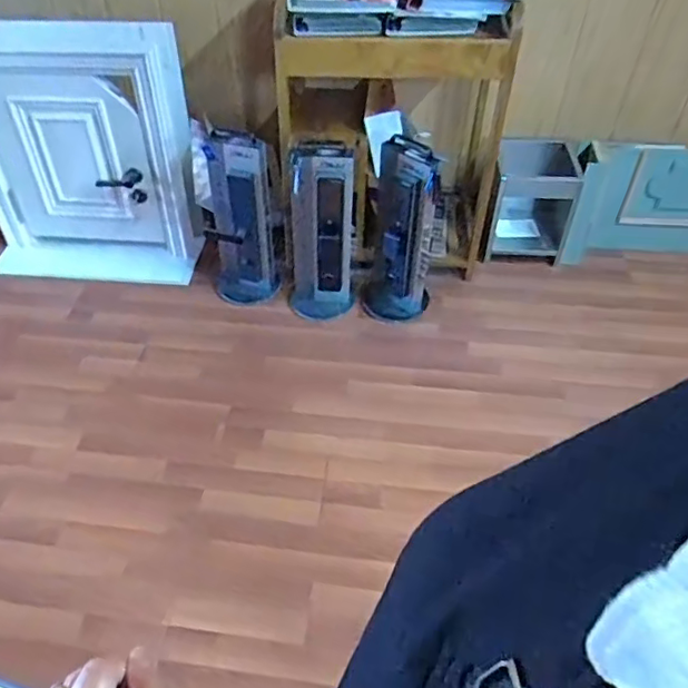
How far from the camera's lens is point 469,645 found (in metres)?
0.26

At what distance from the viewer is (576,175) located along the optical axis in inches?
79.65

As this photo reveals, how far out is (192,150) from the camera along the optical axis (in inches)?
76.74

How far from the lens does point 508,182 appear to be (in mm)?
1987

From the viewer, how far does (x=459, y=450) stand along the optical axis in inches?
64.97

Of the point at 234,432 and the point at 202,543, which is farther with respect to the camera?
the point at 234,432

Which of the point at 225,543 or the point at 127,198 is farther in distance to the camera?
the point at 127,198

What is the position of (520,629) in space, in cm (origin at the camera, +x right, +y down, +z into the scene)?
(6.5, 10.6, 24.9)

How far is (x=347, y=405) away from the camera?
169.8 cm

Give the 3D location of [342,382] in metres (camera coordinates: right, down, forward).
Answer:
(-0.007, 0.102, 1.726)

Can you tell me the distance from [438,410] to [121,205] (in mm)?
1207

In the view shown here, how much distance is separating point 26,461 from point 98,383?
0.31 metres

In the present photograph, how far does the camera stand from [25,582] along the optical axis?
1.37 m

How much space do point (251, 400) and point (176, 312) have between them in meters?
0.48

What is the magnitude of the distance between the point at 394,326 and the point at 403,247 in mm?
249

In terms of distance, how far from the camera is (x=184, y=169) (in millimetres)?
1940

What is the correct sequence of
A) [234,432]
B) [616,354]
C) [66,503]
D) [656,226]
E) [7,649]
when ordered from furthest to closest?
[656,226], [616,354], [234,432], [66,503], [7,649]

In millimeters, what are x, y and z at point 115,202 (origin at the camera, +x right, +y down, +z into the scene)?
(-758, -469, 1995)

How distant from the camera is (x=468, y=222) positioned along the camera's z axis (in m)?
2.07

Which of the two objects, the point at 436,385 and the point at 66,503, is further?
the point at 436,385

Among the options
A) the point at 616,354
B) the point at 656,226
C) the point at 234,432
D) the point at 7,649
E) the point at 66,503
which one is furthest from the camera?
the point at 656,226

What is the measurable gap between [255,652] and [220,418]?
591mm

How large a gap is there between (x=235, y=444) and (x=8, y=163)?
1.19 metres
